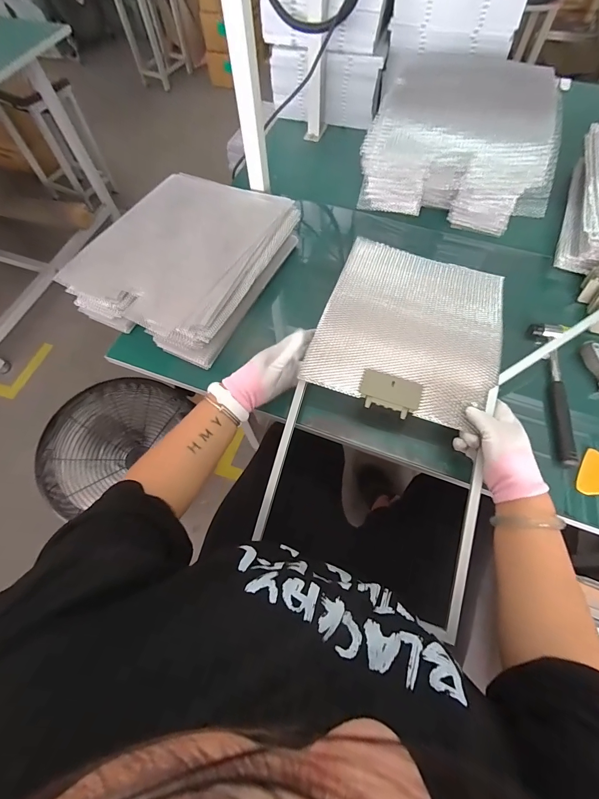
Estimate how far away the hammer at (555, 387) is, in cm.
55.7
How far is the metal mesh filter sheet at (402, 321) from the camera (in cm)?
57.0
